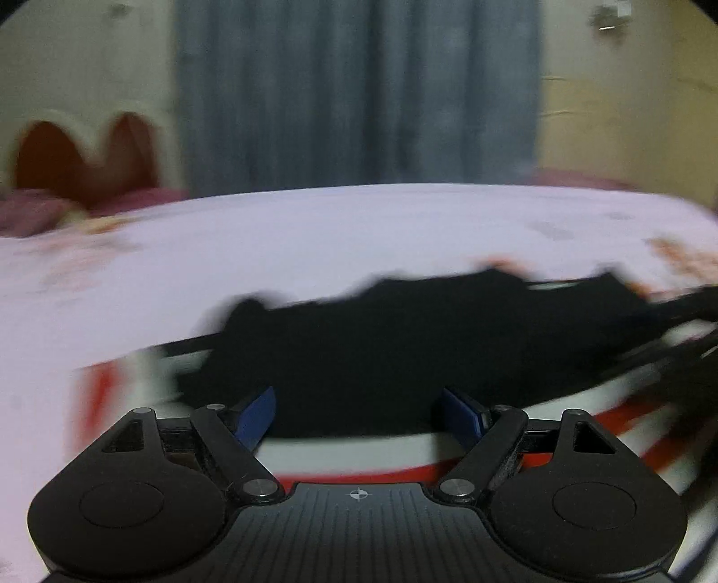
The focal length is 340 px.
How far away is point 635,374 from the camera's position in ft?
0.538

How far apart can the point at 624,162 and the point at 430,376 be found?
255.6 centimetres

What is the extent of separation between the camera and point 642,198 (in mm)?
515

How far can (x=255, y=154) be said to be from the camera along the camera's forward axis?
121.2 cm

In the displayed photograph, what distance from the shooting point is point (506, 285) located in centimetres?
24.0

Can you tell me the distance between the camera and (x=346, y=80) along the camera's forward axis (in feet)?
3.666

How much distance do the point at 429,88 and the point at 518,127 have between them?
44.7 cm

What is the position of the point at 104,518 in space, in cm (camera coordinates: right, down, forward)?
(-4.9, 3.9, 4.1)

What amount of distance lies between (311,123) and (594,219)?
1.153 metres

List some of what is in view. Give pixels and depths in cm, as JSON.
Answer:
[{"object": "floral bed sheet", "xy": [314, 242], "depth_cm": 28.7}]

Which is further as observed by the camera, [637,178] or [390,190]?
[637,178]

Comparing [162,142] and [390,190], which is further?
[162,142]

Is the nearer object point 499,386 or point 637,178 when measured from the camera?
point 499,386

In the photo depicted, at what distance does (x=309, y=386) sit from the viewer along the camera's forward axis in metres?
0.158

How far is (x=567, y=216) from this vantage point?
1.251 feet

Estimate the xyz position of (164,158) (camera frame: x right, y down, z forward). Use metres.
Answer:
(-0.822, -0.648, 1.134)

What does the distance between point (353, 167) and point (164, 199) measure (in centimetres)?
80.9

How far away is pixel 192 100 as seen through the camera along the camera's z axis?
3.338 ft
